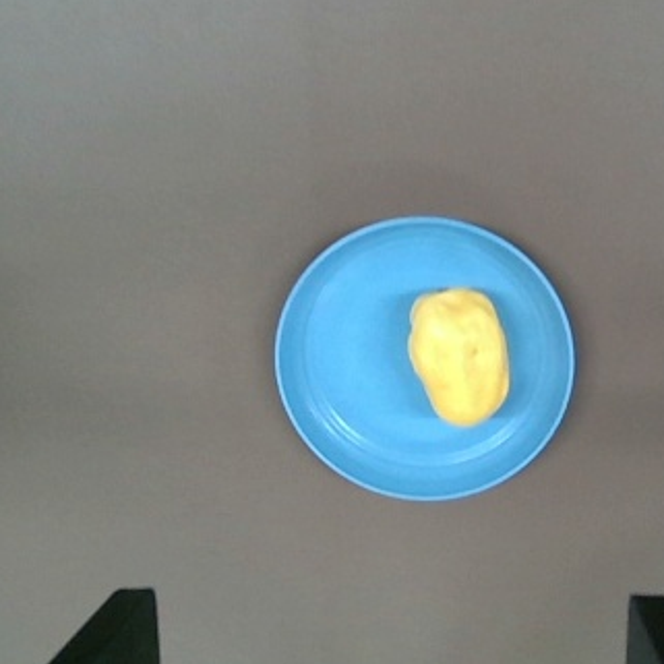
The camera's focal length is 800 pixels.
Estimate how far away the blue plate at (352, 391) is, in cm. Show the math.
Actual size ≈ 19.9 cm
Edge pixels: (276, 358), (574, 358)
Apparent size = 574 - 276 = 298 px
Depth = focal length * actual size / apparent size = 800 * 19.9 / 298 = 53.4 cm
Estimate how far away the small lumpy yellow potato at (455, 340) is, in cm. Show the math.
Actual size ≈ 8.6 cm
Edge pixels: (443, 290), (476, 423)
Apparent size = sqrt((476 - 443)^2 + (423 - 290)^2) = 137 px
Depth = focal length * actual size / apparent size = 800 * 8.6 / 137 = 50.2 cm
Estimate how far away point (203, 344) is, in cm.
55.4
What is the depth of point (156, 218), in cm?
53.0
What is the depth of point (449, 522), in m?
0.586
